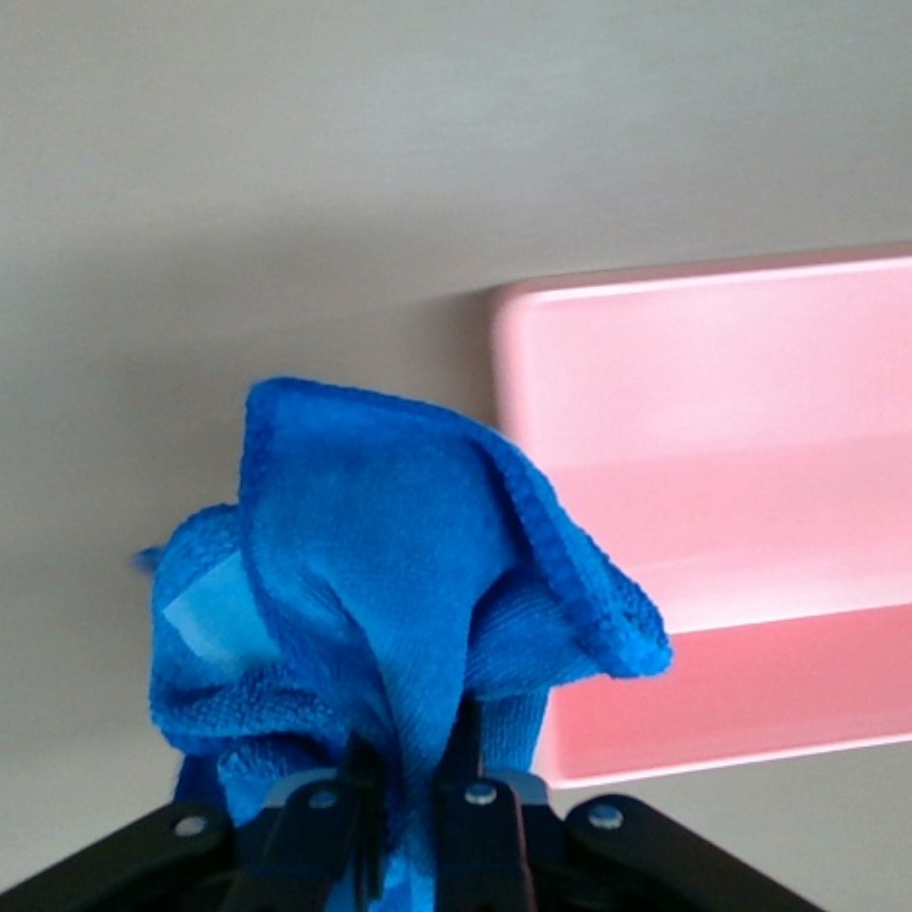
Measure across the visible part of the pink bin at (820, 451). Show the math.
True size ~ 24.6 cm
Edges: (783, 260), (826, 749)
Apparent size = sqrt((826 - 783)**2 + (749 - 260)**2) = 491 px
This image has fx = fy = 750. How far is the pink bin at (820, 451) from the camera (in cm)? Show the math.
Depth = focal length * true size / apparent size = 750 * 24.6 / 491 = 37.6 cm
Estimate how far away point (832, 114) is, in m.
0.348
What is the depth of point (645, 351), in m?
0.381
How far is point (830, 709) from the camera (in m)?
0.393
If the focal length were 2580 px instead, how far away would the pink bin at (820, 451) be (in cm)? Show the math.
Depth = focal length * true size / apparent size = 2580 * 24.6 / 491 = 129.3 cm
